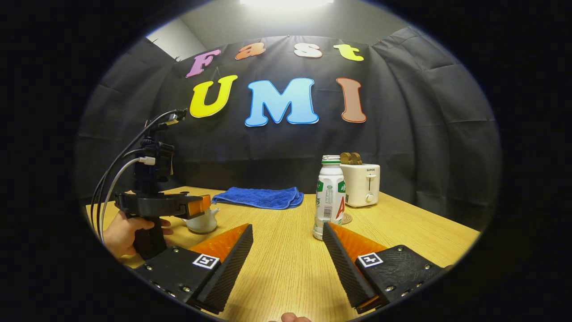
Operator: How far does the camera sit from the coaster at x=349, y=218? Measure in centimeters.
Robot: 35.6
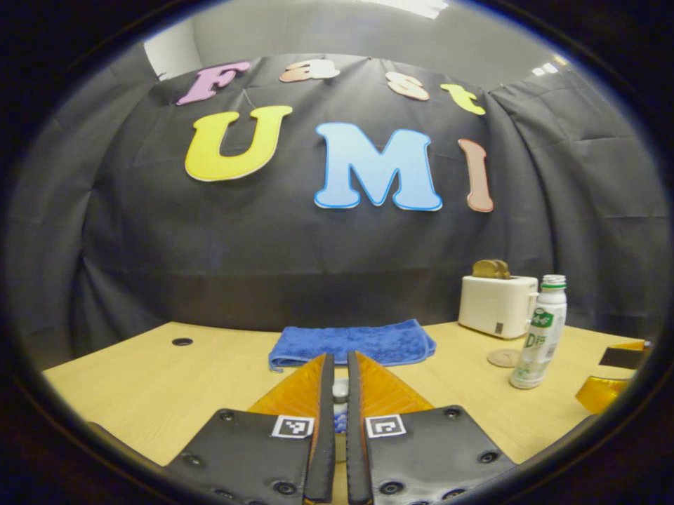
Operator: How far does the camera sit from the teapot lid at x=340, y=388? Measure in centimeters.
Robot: 7.5
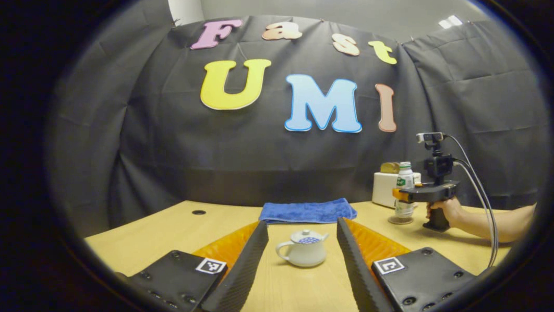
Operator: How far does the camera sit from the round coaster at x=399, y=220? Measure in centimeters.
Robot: 41.2
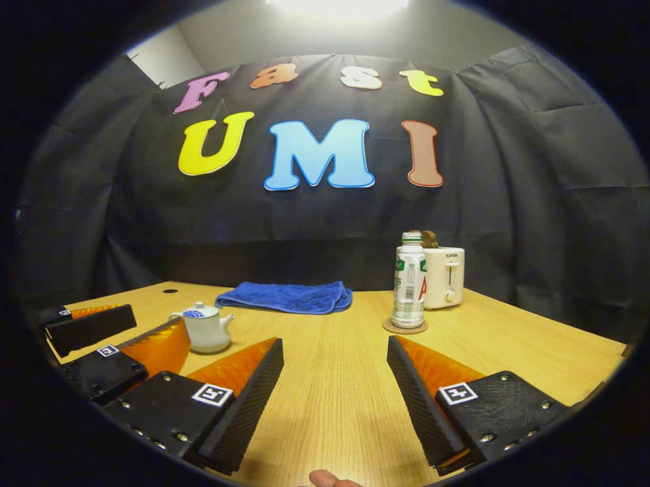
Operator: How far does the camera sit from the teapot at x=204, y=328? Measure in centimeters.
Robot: 25.4
